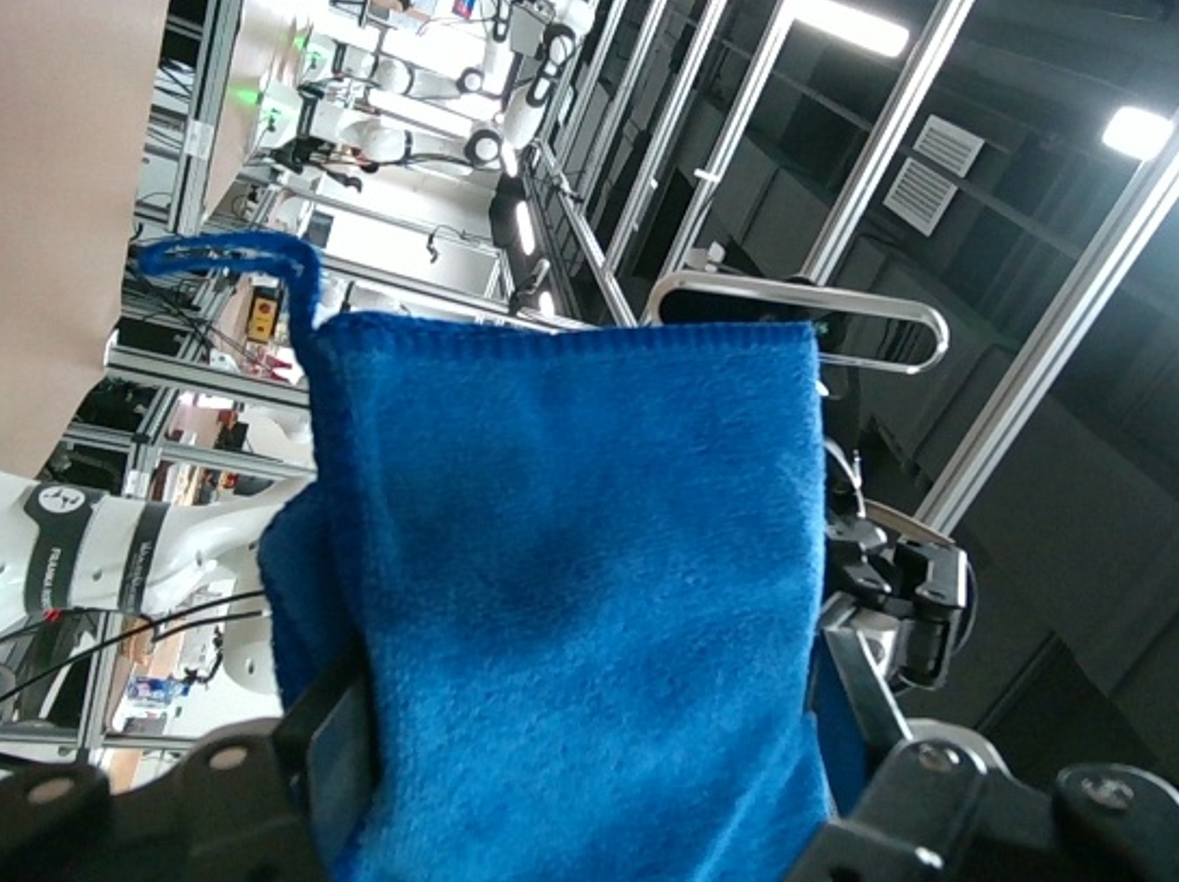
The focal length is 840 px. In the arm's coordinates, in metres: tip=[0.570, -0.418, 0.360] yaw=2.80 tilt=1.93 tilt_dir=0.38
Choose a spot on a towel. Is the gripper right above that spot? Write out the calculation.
Towel: at (567, 580)
Where the gripper would land: (294, 658)
Gap right in the image ≈ 0.021 m
Gap up in the image ≈ -0.013 m (measured parallel to the ground, though from here the point appears above the landing spot)
Image right, in the arm's axes = (cos(yaw), sin(yaw)) = (cos(2.80), sin(2.80)) = (-0.942, 0.335)
Image up, in the arm's axes = (-sin(yaw), cos(yaw)) = (-0.335, -0.942)
Move = gap right × image right + gap up × image up = 0.021 × (-0.942, 0.335) + (-0.013) × (-0.335, -0.942) = (-0.015, 0.019) m
Goal = tip + move = (0.570, -0.418) + (-0.015, 0.019) = (0.555, -0.399) m
Length of the move = √((-0.015)² + 0.019²) = 0.024 m
Lined up (within 0.02 m)? 0.024 ≥ 0.02, so no
